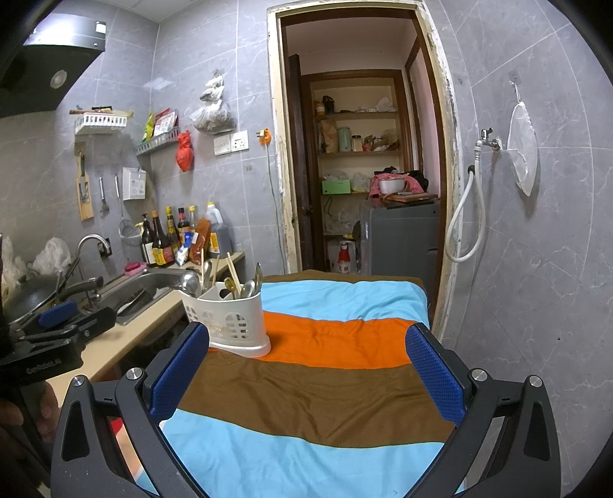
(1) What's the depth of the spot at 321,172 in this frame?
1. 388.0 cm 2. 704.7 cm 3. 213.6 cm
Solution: 3. 213.6 cm
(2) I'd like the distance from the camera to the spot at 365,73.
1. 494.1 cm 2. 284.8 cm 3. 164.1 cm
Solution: 3. 164.1 cm
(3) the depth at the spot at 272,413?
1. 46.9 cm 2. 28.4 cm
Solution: 2. 28.4 cm
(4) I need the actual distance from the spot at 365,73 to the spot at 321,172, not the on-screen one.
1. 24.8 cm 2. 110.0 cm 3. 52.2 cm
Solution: 2. 110.0 cm
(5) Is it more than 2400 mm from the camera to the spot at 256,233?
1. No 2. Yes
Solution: 1. No
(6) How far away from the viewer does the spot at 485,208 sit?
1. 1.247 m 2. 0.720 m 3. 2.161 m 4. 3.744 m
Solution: 2. 0.720 m
